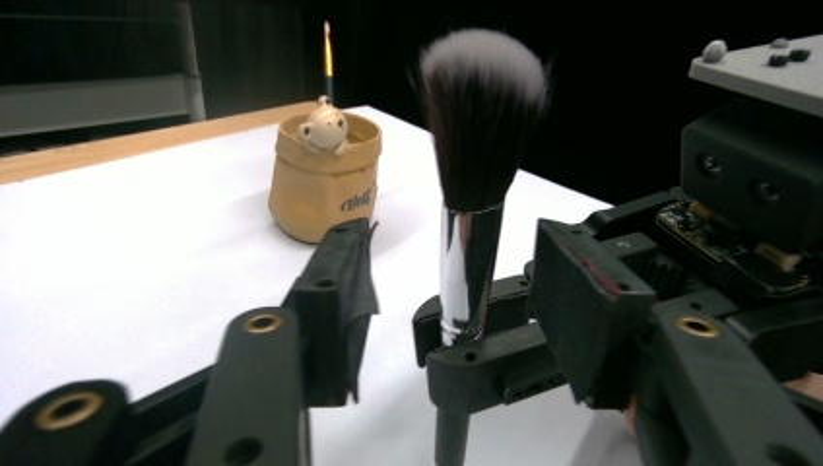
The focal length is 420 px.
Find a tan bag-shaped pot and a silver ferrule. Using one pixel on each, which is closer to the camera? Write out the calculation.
Tan bag-shaped pot: pixel (325, 183), depth ≈ 29.0 cm
Silver ferrule: pixel (470, 228), depth ≈ 10.0 cm
Comparison: 10.0 < 29.0
Closer to the camera: silver ferrule
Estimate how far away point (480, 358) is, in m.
0.111
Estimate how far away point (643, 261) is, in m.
0.149
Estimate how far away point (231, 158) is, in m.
0.422
